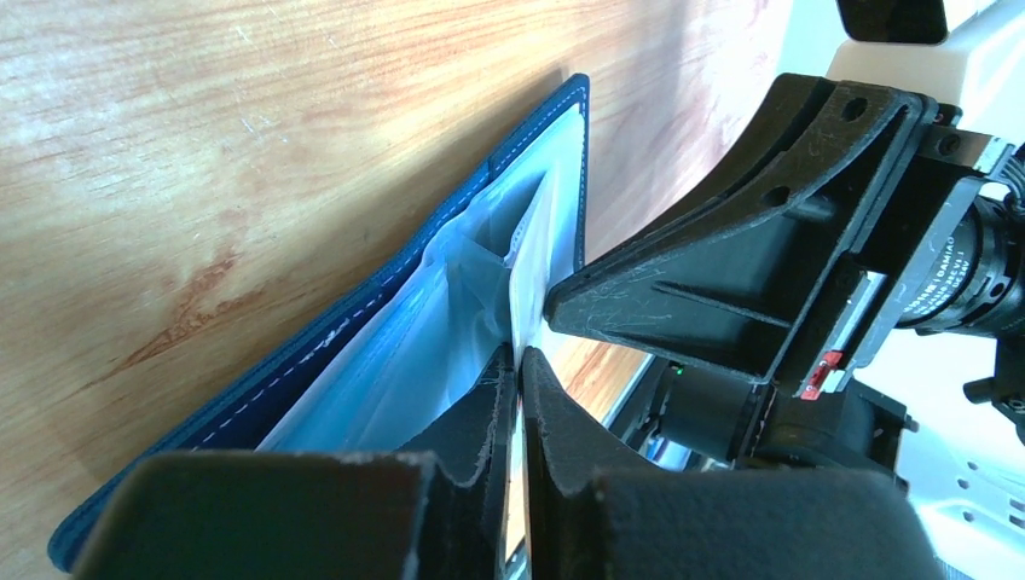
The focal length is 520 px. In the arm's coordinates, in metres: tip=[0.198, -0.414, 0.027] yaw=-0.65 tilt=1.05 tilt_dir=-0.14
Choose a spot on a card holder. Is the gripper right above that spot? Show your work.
Card holder: at (236, 422)
Where the gripper would land: (482, 343)
Gap right in the picture ≈ -0.070 m
Gap up in the picture ≈ 0.016 m (measured parallel to the ground, though from here the point appears below the landing spot)
Picture right, in the arm's axes = (cos(yaw), sin(yaw)) = (cos(-0.65), sin(-0.65)) = (0.796, -0.605)
Picture up, in the arm's axes = (-sin(yaw), cos(yaw)) = (0.605, 0.796)
Move = gap right × picture right + gap up × picture up = -0.070 × (0.796, -0.605) + 0.016 × (0.605, 0.796) = (-0.046, 0.055) m
Goal = tip + move = (0.198, -0.414) + (-0.046, 0.055) = (0.152, -0.359) m
Length of the move = √((-0.046)² + 0.055²) = 0.072 m
Lined up (within 0.02 m)? 0.072 ≥ 0.02, so no
